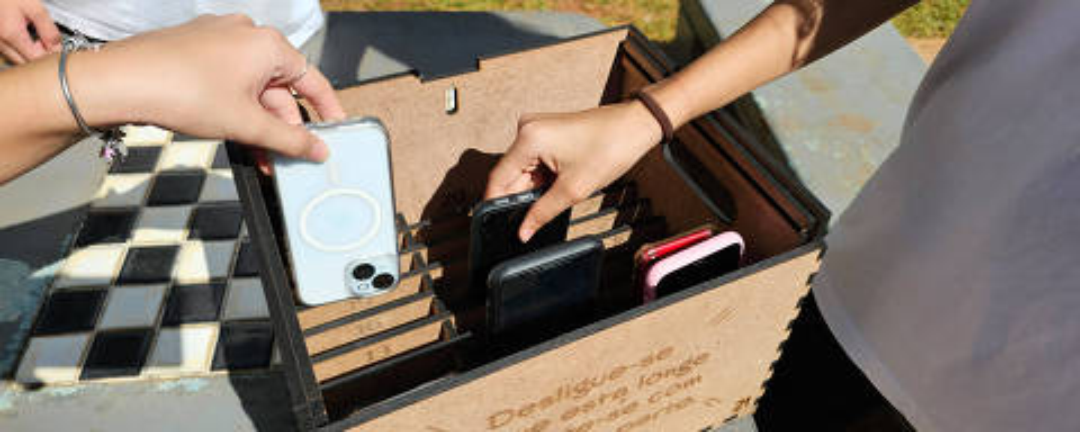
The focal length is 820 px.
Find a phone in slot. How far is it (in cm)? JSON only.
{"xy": [340, 214], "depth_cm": 64.3}
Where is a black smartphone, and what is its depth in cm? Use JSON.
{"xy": [543, 291], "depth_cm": 58.0}
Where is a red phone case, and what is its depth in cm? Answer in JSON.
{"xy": [667, 248], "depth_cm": 62.0}
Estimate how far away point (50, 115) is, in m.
0.506
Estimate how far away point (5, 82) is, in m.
0.498
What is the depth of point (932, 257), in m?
0.613
